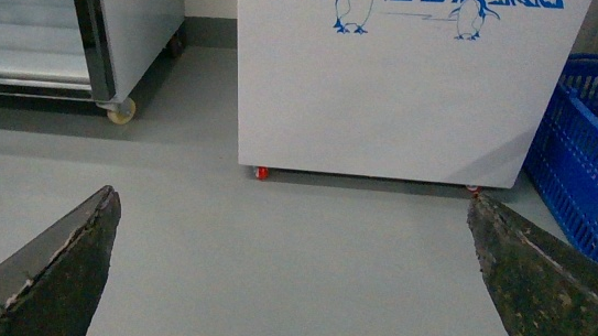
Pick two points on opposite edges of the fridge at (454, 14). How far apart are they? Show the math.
Physical size ≈ 49.8 cm
Endpoints: (238, 14), (584, 14)
Size in the image = 584 - 238 = 346 px
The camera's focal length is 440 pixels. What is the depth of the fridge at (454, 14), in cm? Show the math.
Distance from the camera = focal length · physical size / size in the image = 440 · 49.8 / 346 = 63.3 cm
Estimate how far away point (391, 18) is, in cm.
66.4
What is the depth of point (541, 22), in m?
0.630
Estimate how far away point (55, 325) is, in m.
0.075
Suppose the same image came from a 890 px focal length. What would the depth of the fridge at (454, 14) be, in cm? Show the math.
Distance from the camera = focal length · physical size / size in the image = 890 · 49.8 / 346 = 128.1 cm
